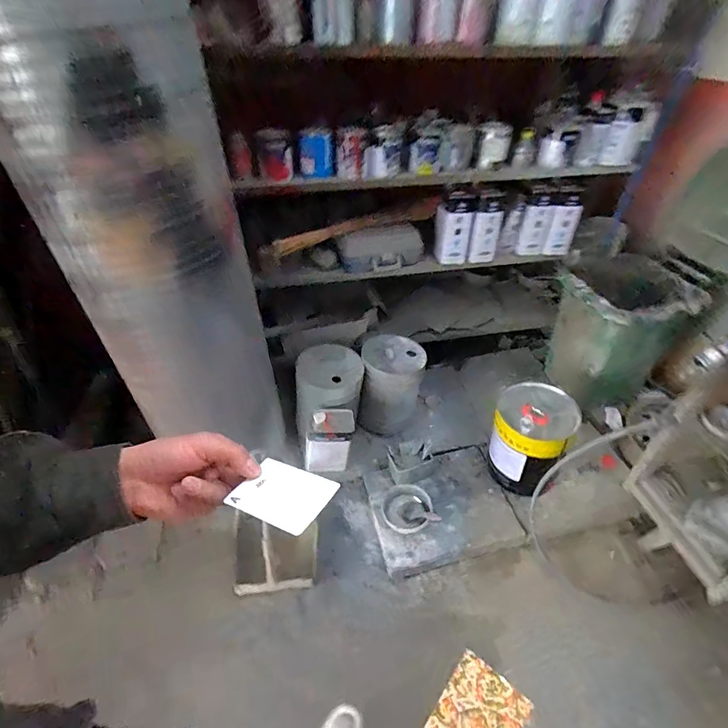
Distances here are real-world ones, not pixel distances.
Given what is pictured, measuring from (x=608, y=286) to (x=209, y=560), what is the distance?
1934 millimetres

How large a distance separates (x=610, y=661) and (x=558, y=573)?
24.6cm

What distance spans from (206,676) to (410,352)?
49.91 inches

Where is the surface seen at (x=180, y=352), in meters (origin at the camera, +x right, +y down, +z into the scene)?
(-0.556, -0.034, 1.221)

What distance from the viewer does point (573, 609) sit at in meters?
1.255

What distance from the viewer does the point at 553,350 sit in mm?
1922

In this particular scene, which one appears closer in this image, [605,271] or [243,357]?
[243,357]

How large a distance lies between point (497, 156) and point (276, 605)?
1.648 metres

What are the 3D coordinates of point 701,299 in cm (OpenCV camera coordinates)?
(126.1, -24.1, 150.2)

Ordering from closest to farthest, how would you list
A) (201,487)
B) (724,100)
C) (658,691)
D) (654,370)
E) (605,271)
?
(201,487) → (658,691) → (724,100) → (654,370) → (605,271)

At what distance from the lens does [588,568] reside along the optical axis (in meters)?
1.300

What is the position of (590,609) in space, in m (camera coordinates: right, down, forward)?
(0.700, 0.758, 1.243)

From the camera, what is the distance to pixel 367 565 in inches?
54.78

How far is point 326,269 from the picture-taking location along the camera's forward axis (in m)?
1.583

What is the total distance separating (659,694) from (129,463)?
1494 mm

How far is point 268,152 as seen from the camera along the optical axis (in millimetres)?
1210

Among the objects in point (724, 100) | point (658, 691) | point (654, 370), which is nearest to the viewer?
point (658, 691)

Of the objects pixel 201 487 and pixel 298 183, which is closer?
pixel 201 487

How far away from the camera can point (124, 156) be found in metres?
0.783

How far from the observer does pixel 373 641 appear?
1247 mm

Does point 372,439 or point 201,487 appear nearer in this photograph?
point 201,487

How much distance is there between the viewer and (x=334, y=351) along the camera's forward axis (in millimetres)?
1654

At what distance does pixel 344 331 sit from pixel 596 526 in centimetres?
120.8
